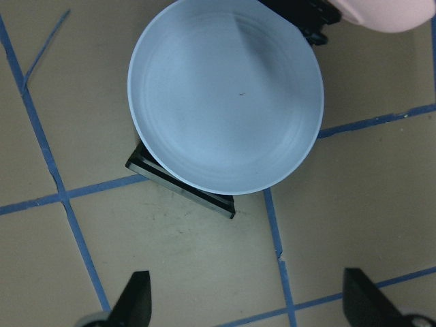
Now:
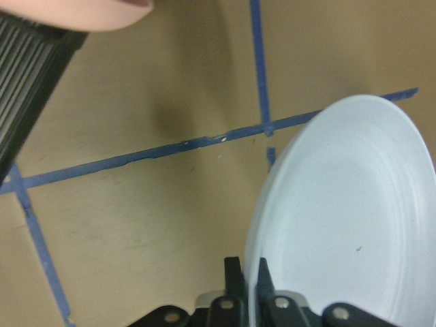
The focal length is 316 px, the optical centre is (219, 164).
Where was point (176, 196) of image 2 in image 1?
[365, 162]
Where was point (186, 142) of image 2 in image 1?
[377, 118]
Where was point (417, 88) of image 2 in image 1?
out of view
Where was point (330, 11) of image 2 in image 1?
out of view
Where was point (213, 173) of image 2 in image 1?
[395, 143]
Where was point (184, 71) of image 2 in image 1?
[381, 62]
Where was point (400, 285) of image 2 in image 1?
out of view
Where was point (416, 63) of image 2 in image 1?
out of view
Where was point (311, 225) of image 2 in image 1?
out of view
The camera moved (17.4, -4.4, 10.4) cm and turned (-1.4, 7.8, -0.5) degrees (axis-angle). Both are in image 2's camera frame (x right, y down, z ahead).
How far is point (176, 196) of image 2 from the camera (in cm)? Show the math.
Match in image 1: (365, 162)
Lens distortion: small
With the camera's turn undone = (365, 162) rotated by (1.4, -7.8, 0.5) degrees = (316, 156)
Disparity in x = 316 − 176 = 140 px
Pixels from centre = 316 − 219 = 97 px
Depth = (focal length × move right − pixels from centre × move ahead) / disparity = (316 × 17.4 − 97 × 10.4) / 140 = (5498.4 − 1008.8) / 140 = 4489.6 / 140 = 32.1 cm
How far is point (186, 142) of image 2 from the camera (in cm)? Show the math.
Match in image 1: (377, 118)
Lens distortion: small
With the camera's turn undone = (377, 118) rotated by (1.4, -7.8, 0.5) degrees = (327, 114)
Disparity in x = 327 − 186 = 141 px
Pixels from centre = 327 − 219 = 108 px
Depth = (focal length × move right − pixels from centre × move ahead) / disparity = (316 × 17.4 − 108 × 10.4) / 141 = (5498.4 − 1123.2) / 141 = 4375.2 / 141 = 31.0 cm
